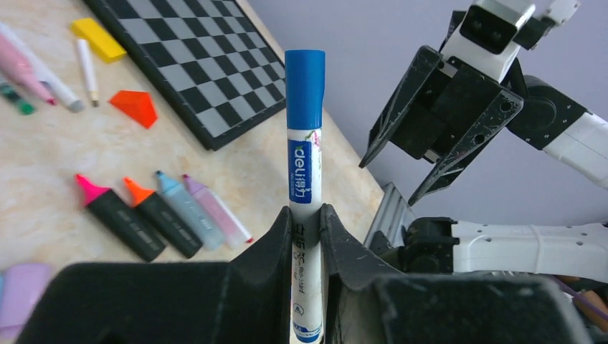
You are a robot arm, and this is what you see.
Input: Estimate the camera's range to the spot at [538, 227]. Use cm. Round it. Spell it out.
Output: Forty-three centimetres.
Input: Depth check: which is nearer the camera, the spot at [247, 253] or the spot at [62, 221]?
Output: The spot at [247, 253].
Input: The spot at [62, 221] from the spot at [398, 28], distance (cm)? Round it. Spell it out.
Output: Sixty-seven centimetres.
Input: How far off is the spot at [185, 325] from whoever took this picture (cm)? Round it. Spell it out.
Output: Three centimetres.
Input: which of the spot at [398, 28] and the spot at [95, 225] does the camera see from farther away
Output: The spot at [398, 28].
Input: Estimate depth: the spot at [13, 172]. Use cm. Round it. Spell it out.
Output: Twenty-four centimetres.
